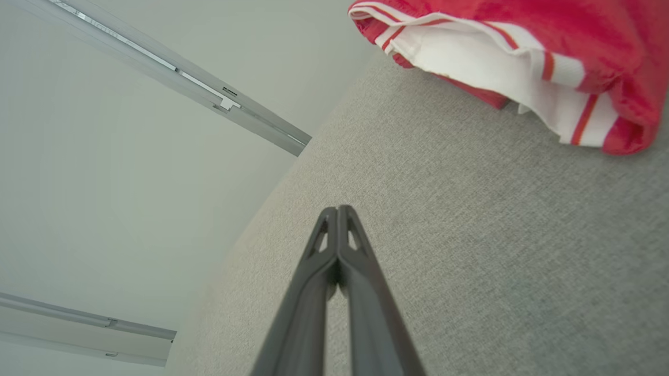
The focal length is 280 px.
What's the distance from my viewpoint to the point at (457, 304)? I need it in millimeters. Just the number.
150

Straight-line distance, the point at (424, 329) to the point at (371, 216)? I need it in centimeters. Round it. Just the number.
9

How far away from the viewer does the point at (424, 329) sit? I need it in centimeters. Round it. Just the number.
16

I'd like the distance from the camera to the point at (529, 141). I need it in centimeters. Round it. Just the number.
16

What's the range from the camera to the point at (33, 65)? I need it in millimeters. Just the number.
589

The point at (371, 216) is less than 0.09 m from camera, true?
no

